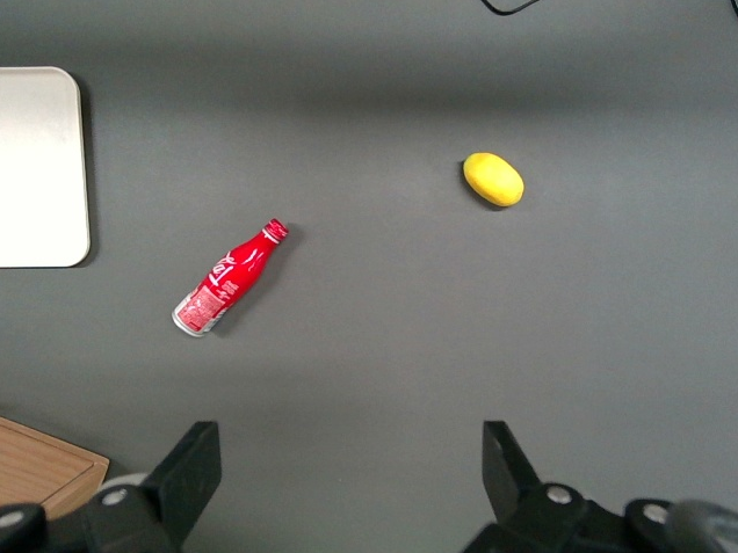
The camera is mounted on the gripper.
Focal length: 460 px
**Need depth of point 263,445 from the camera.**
~62.4 centimetres

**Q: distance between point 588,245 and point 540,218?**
~7.2 centimetres

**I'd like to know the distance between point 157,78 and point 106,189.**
~15.1 centimetres

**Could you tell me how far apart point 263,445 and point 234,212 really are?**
~31.2 centimetres

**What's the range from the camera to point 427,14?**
~55.8 centimetres

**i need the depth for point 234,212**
~58.3 centimetres

